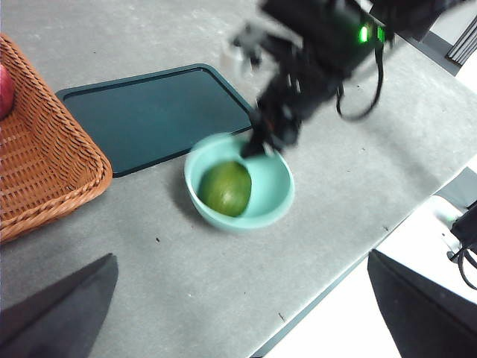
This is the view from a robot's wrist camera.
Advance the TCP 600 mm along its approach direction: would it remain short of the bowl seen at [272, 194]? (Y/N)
N
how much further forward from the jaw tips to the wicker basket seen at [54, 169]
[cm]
26.5 cm or so.
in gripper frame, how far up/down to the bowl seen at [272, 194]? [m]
You'd move 0.096 m down.
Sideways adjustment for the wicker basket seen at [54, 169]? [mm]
It's 219 mm left.
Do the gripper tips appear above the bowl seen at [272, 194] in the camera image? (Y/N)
N.
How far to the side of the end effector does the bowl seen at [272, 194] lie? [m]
0.035 m right or so.
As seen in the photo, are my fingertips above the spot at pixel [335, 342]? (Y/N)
Y.
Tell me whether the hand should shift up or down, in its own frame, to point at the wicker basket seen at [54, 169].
Shift down.
